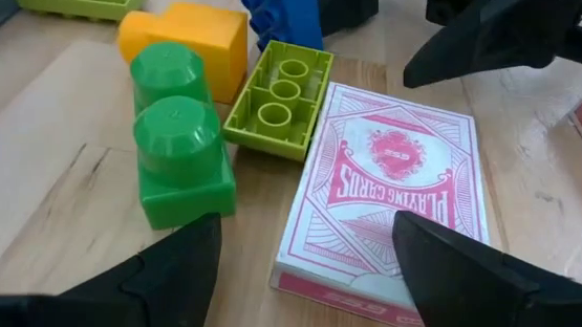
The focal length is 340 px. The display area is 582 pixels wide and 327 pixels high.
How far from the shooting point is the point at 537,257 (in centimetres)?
12.7

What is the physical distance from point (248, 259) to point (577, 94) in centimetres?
20.3

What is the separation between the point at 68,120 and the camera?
0.142 m

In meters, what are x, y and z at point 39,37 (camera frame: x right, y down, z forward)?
(-0.132, -0.066, 0.173)

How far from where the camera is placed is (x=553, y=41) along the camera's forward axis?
175 mm

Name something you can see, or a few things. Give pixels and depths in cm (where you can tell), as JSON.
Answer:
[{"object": "green brick", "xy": [179, 144], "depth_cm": 10.4}, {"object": "lime brick", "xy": [279, 96]}, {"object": "yellow brick", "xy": [190, 45]}]

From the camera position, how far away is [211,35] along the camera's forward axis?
0.486ft

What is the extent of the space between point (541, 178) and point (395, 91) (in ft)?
0.251

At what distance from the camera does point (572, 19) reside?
0.164 m

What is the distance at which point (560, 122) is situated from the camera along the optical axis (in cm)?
17.6

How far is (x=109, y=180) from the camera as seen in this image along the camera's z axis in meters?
0.126

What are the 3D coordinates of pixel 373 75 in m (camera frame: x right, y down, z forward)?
(0.045, -0.048, 0.187)

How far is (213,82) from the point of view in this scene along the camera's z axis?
158 mm

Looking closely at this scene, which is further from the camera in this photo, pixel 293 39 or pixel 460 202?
pixel 293 39

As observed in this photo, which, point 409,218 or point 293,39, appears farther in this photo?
point 293,39

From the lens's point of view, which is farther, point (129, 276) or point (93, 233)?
point (93, 233)

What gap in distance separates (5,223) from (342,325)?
0.386 feet

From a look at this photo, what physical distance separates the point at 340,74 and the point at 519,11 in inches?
3.42
